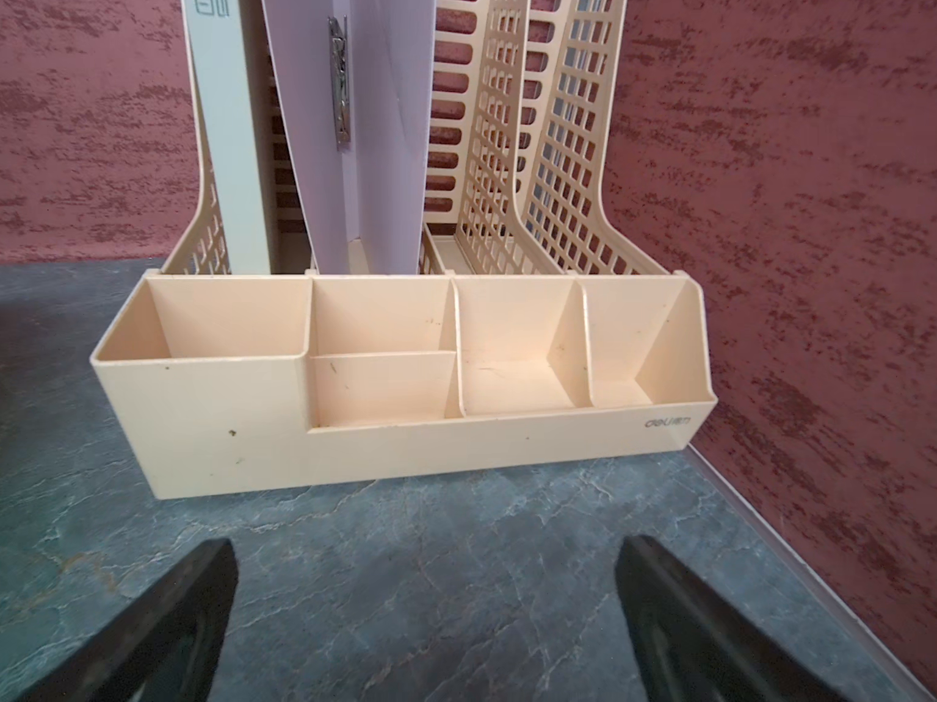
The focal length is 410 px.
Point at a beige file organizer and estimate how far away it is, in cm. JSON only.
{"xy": [274, 380], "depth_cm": 18.1}
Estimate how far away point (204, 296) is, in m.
0.216
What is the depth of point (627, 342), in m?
0.288
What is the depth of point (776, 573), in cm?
21.7
